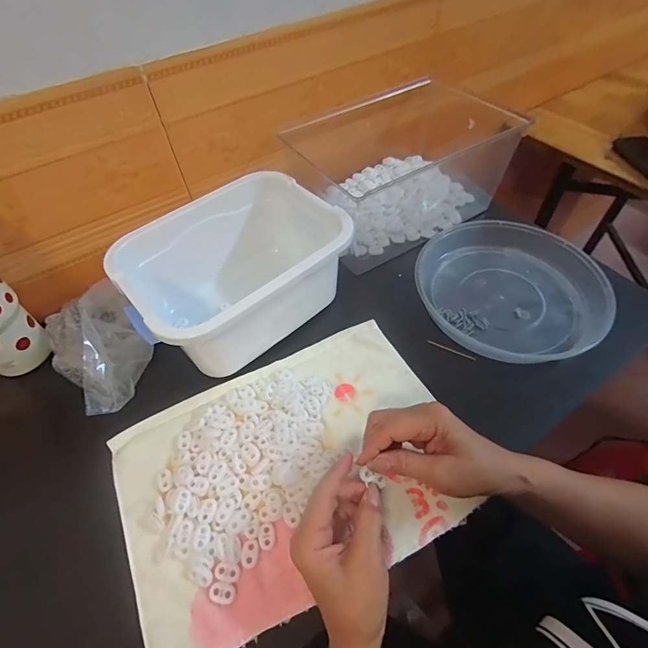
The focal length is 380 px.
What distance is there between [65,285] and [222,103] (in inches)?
13.60

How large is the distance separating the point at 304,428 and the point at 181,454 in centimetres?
13.0

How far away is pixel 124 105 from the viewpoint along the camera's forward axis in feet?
1.405

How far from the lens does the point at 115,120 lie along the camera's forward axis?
433mm

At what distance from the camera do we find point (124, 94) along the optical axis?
0.422m

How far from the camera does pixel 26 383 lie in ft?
1.594

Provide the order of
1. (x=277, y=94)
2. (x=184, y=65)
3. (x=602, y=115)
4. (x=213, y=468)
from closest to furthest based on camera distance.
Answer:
(x=213, y=468) < (x=184, y=65) < (x=277, y=94) < (x=602, y=115)

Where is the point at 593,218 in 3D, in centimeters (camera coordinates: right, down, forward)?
(106.0, -41.6, 148.1)

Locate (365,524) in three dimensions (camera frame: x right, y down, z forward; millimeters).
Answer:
(33, 158, 298)

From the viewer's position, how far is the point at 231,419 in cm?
41.4

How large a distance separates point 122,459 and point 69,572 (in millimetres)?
140

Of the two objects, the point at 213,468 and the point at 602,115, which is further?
the point at 602,115

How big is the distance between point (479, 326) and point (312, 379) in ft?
0.744

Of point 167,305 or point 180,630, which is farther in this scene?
point 167,305

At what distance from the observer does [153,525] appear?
14.04 inches

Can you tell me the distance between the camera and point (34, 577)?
379mm

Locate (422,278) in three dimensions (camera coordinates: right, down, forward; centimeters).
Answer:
(13.0, -6.0, 49.9)

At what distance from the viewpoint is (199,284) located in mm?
515

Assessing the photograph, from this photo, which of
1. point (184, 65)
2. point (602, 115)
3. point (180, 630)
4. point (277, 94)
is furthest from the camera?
point (602, 115)

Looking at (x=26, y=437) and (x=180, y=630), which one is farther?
(x=26, y=437)

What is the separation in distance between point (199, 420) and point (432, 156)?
62.5cm

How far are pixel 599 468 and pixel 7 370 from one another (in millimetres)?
1033

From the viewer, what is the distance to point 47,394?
1.638ft
